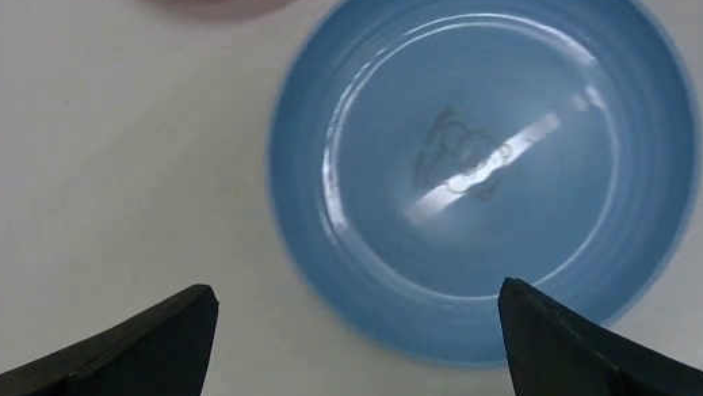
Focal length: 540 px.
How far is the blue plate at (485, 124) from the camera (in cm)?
25.6
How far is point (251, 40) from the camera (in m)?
0.31
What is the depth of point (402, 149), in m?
0.28
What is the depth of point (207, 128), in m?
0.31
